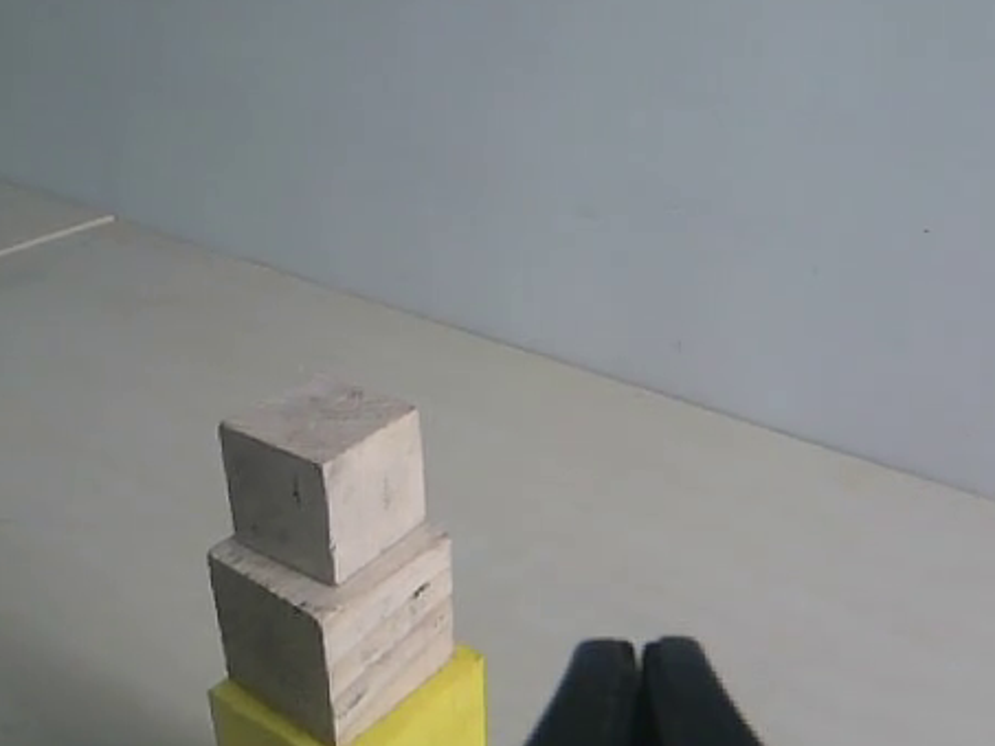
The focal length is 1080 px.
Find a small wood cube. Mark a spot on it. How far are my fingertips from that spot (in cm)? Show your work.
Where the fingertips would meet: at (639, 719), depth ≈ 12.0 cm
Small wood cube: at (323, 461), depth ≈ 28.1 cm
Ahead = object depth - fingertip depth = 28.1 - 12.0 = 16.1 cm
Right of the fingertips ≈ -8.0 cm
Down from the fingertips ≈ -2.2 cm
Straight-line distance = sqrt(ahead^2 + right^2 + down^2) = sqrt(16.1^2 + (-8.0)^2 + (-2.2)^2) = 18.1 cm
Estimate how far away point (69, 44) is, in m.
0.932
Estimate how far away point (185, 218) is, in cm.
96.0
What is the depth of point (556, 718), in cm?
9.7
